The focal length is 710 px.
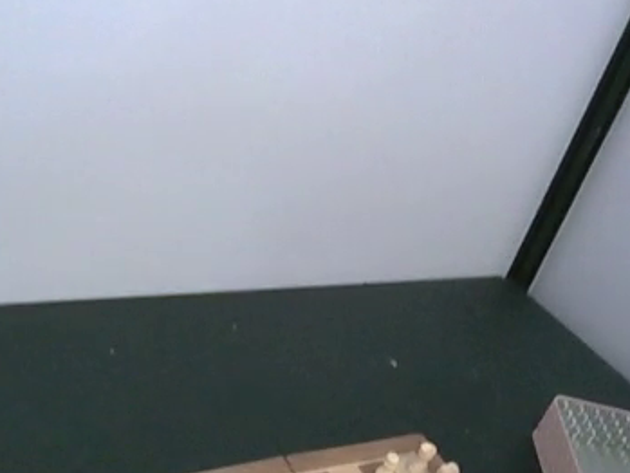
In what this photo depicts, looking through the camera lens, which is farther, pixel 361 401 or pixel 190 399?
pixel 361 401

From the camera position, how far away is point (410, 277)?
3.213 ft

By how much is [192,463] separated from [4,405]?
0.162 metres

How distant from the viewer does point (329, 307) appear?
2.720 ft

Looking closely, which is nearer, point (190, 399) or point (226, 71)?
point (190, 399)

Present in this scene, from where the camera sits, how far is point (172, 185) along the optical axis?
734mm

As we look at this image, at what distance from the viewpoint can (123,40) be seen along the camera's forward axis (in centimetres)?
63.7

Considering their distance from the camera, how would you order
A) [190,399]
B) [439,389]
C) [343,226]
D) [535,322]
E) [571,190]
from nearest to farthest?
[190,399] < [439,389] < [343,226] < [535,322] < [571,190]

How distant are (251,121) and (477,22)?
28.0 cm

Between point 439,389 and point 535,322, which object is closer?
point 439,389

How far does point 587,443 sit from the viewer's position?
0.718 metres

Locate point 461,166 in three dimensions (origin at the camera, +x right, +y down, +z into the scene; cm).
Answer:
(18.6, -8.7, 91.7)

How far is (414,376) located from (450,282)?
0.247 meters

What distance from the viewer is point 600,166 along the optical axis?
976mm

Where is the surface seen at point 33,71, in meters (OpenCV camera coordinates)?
(-0.241, -0.141, 0.614)

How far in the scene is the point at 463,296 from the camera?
0.940 metres

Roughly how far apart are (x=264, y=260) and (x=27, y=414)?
0.350m

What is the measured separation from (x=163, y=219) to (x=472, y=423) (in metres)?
0.384

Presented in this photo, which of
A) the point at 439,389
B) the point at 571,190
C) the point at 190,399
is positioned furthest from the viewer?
the point at 571,190

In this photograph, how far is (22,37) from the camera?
59.7 cm

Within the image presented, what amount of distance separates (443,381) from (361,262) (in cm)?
21.7

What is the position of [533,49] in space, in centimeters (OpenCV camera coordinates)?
(26.0, -22.0, 86.9)

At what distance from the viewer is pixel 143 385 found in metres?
0.631
